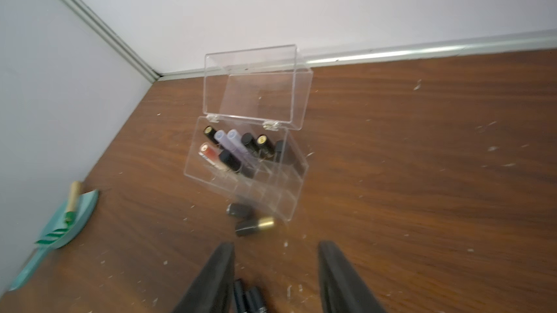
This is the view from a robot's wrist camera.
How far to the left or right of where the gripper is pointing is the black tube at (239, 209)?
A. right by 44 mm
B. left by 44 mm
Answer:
B
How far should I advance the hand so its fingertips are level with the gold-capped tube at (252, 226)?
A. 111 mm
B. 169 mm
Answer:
B
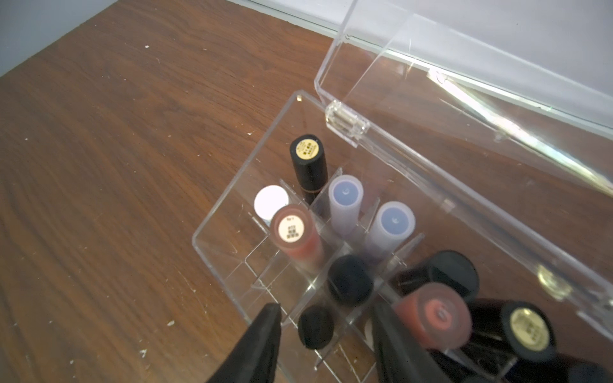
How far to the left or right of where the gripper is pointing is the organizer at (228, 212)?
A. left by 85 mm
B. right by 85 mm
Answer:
A
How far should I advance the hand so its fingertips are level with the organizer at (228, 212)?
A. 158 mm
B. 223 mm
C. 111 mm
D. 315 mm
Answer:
C
